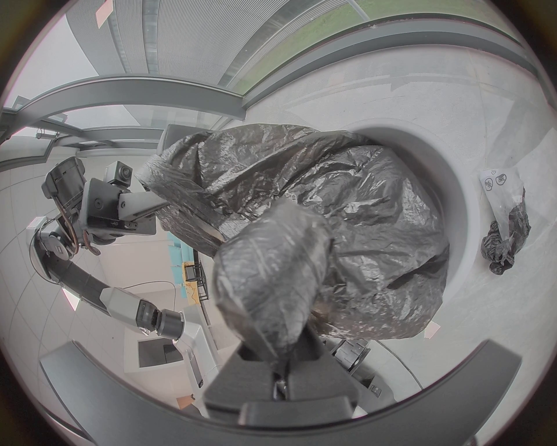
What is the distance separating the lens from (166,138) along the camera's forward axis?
11.12 inches

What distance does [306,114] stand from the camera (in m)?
0.472

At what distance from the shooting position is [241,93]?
77.6cm

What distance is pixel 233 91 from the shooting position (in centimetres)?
75.2

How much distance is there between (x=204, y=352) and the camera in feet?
0.880

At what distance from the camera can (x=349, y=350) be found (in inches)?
10.88

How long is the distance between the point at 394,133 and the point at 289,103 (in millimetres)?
598

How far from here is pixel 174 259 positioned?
330.1 cm

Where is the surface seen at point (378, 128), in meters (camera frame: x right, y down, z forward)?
(0.102, -0.097, 0.119)

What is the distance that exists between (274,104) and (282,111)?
0.337ft

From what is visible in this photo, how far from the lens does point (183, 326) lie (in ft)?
1.064

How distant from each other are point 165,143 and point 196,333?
0.483 m

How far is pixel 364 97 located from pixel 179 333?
0.824 meters

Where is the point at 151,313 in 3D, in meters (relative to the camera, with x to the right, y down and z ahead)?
(-0.334, 0.238, 0.288)

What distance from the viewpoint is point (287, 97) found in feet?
1.769

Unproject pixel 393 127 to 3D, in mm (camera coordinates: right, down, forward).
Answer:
(111, -92, 106)

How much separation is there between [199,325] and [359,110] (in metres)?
0.731
